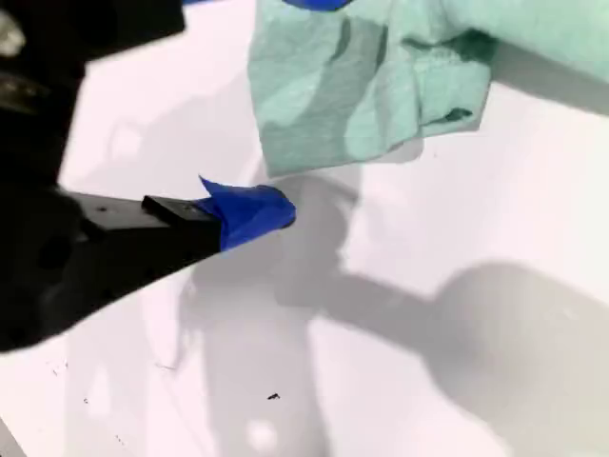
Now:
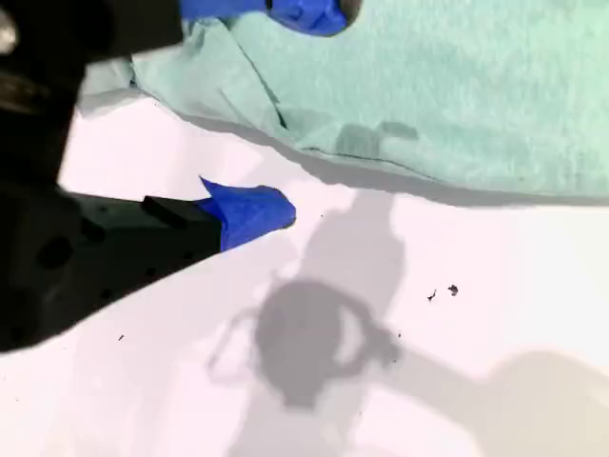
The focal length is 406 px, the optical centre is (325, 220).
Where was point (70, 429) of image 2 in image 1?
out of view
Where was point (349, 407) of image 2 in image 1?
out of view
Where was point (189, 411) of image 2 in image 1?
out of view
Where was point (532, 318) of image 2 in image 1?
out of view
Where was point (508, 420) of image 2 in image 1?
out of view
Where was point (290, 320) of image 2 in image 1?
out of view
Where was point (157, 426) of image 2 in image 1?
out of view
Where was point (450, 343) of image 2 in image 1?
out of view
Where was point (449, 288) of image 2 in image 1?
out of view
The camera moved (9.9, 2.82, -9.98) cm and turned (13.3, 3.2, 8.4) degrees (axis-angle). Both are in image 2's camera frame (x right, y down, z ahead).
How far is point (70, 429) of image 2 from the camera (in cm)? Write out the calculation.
Same point in image 1: out of view, so can't triangulate
Depth ≈ 23.3 cm
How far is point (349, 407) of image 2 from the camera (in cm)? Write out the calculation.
Same point in image 1: out of view, so can't triangulate
Depth ≈ 14.5 cm
